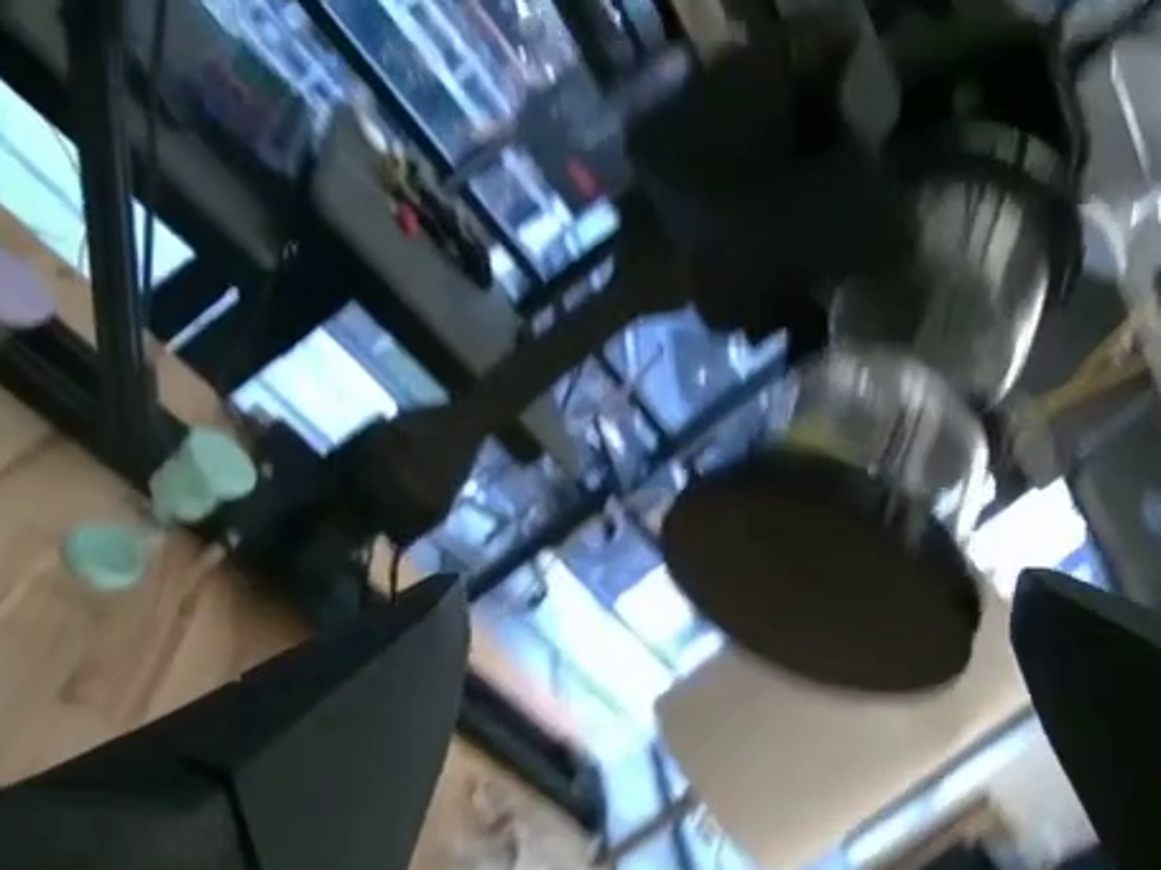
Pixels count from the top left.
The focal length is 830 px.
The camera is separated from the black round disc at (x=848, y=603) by 11 centimetres.
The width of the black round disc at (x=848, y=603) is 4 centimetres.
